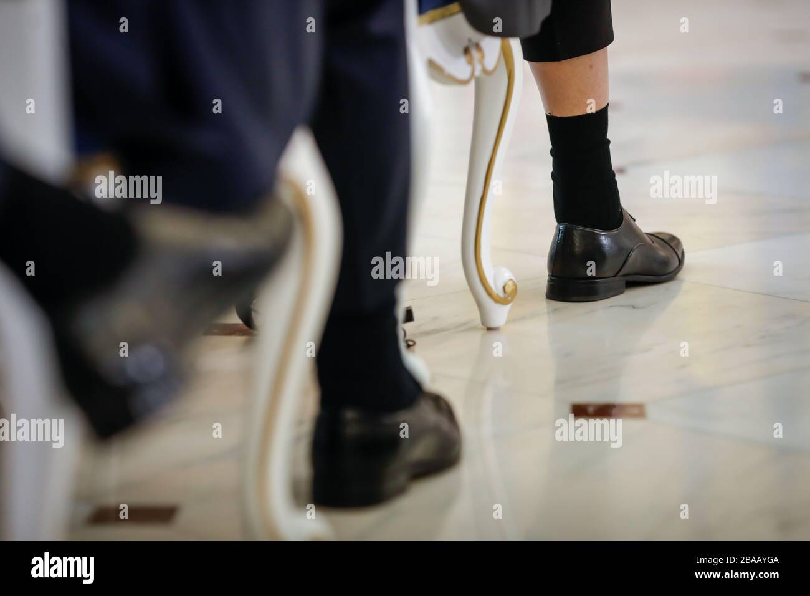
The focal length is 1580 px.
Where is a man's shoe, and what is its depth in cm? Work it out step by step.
Location: (162, 308)
Endpoints: (76, 401), (274, 198)
Size in pixels = √((274 - 76)² + (401 - 198)²) = 284 px
Actual size ≈ 23.5 cm
Distance = focal length · actual size / size in pixels = 1580 · 23.5 / 284 = 130.7 cm
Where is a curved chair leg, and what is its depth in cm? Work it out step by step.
Location: (288, 366)
Endpoints: (266, 538), (321, 168)
Size in pixels = √((321 - 266)² + (538 - 168)²) = 374 px
Actual size ≈ 36.2 cm
Distance = focal length · actual size / size in pixels = 1580 · 36.2 / 374 = 152.9 cm
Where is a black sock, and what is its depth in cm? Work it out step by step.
Location: (583, 172)
Endpoints: (575, 116), (593, 227)
Size in pixels = √((593 - 575)² + (227 - 116)²) = 112 px
Actual size ≈ 18.2 cm
Distance = focal length · actual size / size in pixels = 1580 · 18.2 / 112 = 256.8 cm
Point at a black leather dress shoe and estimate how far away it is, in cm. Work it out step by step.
Location: (381, 450)
Endpoints: (313, 472), (458, 424)
Size in pixels = √((458 - 313)² + (472 - 424)²) = 153 px
Actual size ≈ 17.4 cm
Distance = focal length · actual size / size in pixels = 1580 · 17.4 / 153 = 179.7 cm
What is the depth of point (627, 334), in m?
2.362
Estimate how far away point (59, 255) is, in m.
1.275
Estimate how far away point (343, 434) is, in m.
1.789
